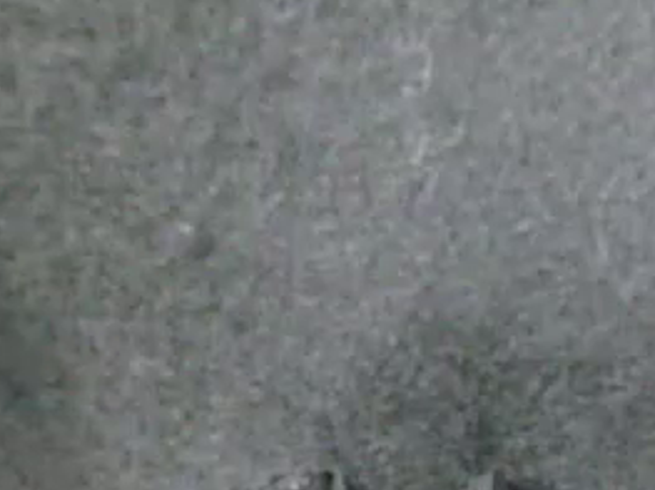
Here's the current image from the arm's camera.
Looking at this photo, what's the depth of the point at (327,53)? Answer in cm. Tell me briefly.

Approximately 10.1 centimetres.

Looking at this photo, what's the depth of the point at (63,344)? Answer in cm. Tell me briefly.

Approximately 11.2 centimetres.

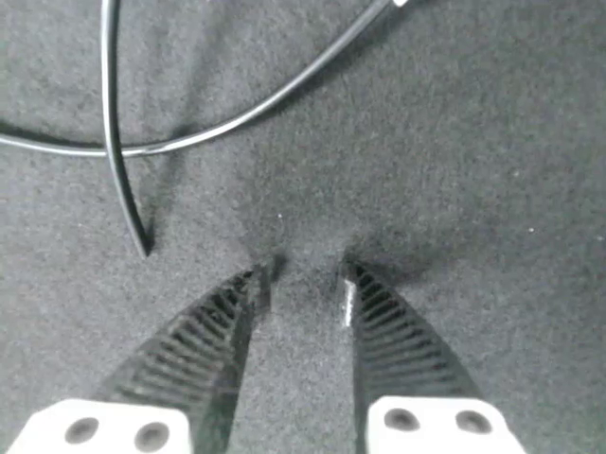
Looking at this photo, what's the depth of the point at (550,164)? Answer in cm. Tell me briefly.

Approximately 10.3 centimetres.

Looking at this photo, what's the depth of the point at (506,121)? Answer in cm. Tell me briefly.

Approximately 10.2 centimetres.

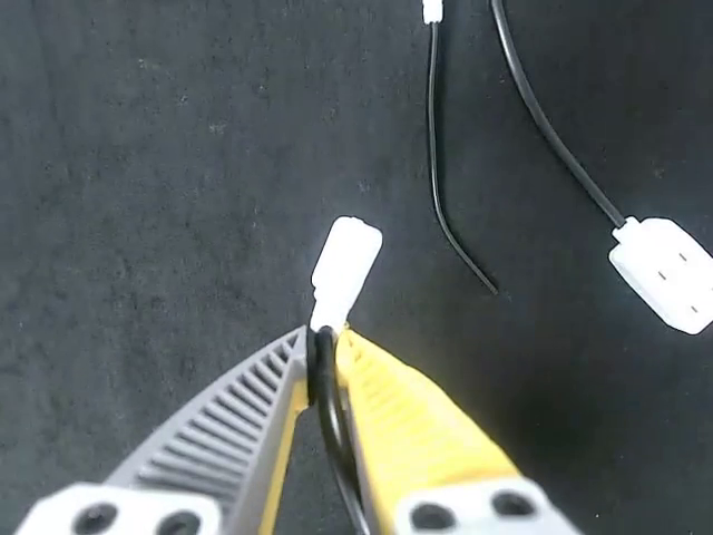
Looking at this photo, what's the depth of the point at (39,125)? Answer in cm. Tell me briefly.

Approximately 22.7 centimetres.

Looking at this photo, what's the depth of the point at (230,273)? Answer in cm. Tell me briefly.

Approximately 24.2 centimetres.

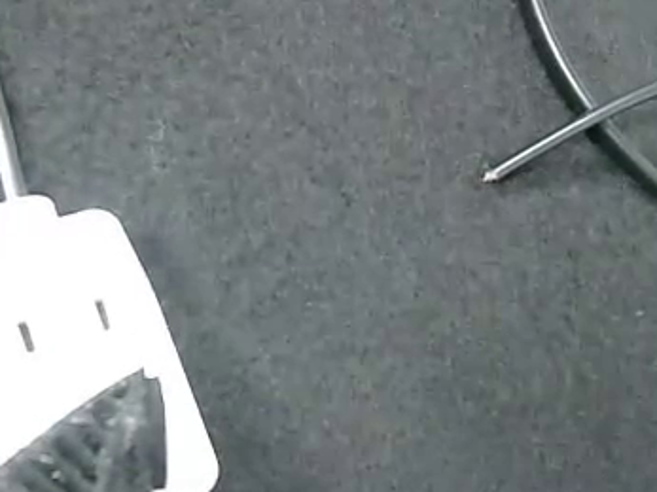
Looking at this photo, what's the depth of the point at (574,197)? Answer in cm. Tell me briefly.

Approximately 19.0 centimetres.

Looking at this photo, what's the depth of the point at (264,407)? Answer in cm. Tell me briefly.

Approximately 15.3 centimetres.

